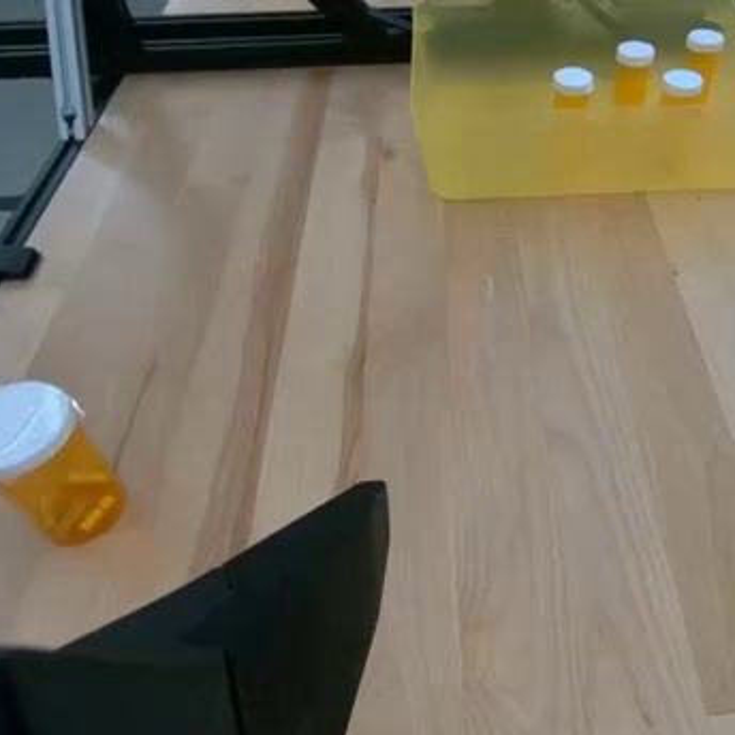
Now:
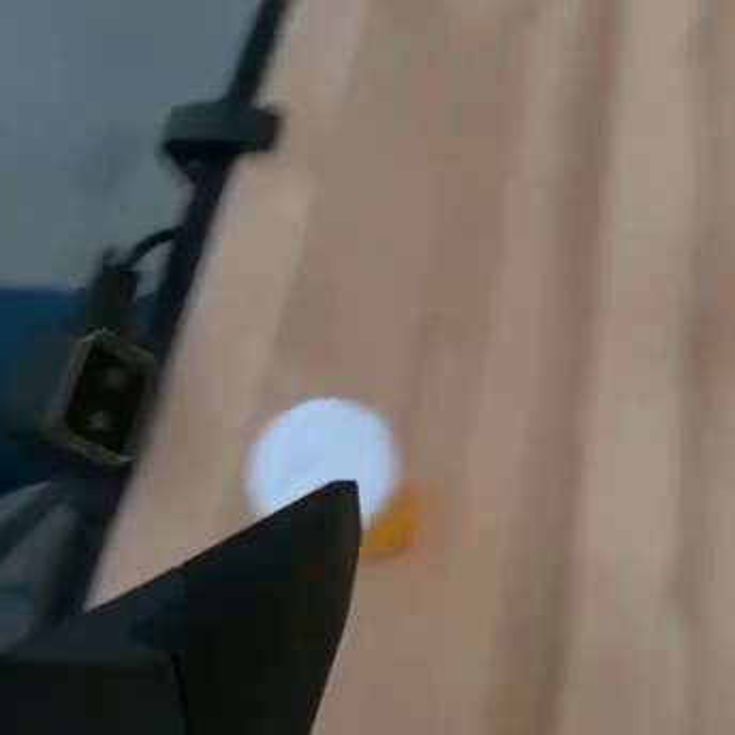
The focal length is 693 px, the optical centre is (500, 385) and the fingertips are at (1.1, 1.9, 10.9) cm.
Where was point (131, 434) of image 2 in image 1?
out of view
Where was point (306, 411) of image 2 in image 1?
[8, 389]
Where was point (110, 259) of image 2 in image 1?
out of view
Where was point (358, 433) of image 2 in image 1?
[47, 399]
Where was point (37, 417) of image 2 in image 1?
out of view
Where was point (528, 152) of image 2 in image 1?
[237, 262]
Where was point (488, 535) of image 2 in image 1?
[184, 522]
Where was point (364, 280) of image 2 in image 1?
[97, 353]
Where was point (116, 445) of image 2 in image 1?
out of view
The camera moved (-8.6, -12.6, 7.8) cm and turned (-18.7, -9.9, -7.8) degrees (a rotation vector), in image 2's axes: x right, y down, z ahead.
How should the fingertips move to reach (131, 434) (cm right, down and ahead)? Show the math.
In image 1: out of view, so can't triangulate
Depth ~ 27.9 cm
Right of the camera = (x - centre x) * depth / focal length = (131 - 500) * 27.9 / 693 = -14.9 cm
Down from the camera = (y - centre y) * depth / focal length = (434 - 385) * 27.9 / 693 = 2.0 cm
Offset = (right, down, depth) - fingertips = (-14.9, 2.0, 27.9) - (1.1, 1.9, 10.9) = (-16.0, 0.1, 17.0) cm
Is that point where the fingertips would close? no
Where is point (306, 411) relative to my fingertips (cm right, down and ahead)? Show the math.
In image 1: (8, 389)
Lens distortion: small
Without the rotation = (8, 389) rotated by (18.7, 9.9, 7.8) degrees = (164, 108)
Disparity in y = 108 - 411 = -303 px
Pixels from centre = 108 - 385 = -277 px
Depth = (focal length * move down - pixels from centre * move ahead) / disparity = (693 * (-12.6) - (-277) * 7.8) / (-303) = (-8731.8 - (-2160.6)) / (-303) = -6571.2 / (-303) = 21.7 cm
Right of the camera = (x - centre x) * depth / focal length = (306 - 500) * 21.7 / 693 = -6.1 cm
Down from the camera = (y - centre y) * depth / focal length = (411 - 385) * 21.7 / 693 = 0.8 cm
Offset = (right, down, depth) - fingertips = (-6.1, 0.8, 21.7) - (1.1, 1.9, 10.9) = (-7.2, -1.1, 10.8) cm
Is that point where the fingertips would close? no
